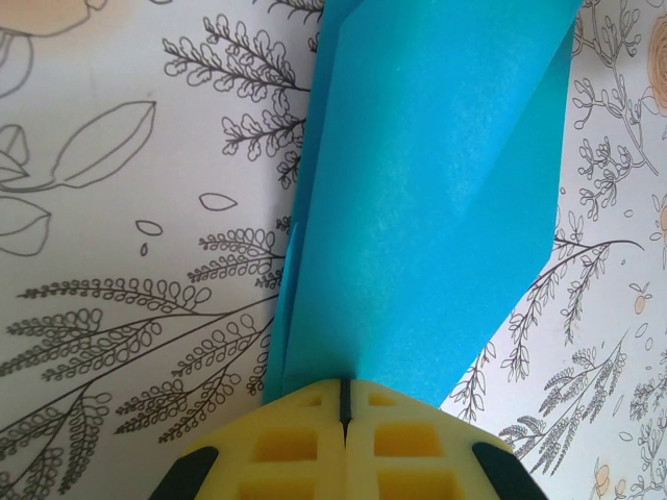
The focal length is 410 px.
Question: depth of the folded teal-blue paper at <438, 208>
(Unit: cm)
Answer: 9.5 centimeters

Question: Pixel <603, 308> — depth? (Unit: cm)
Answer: 15.8 centimeters

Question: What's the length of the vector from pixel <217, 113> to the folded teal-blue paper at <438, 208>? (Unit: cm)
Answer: 5.3 centimeters

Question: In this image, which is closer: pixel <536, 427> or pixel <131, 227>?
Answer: pixel <131, 227>

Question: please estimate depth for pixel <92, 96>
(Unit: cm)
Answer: 6.6 centimeters

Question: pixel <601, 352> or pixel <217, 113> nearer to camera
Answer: pixel <217, 113>

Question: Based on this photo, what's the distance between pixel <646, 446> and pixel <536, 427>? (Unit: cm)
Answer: 9.4 centimeters

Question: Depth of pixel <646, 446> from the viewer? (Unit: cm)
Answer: 18.8 centimeters

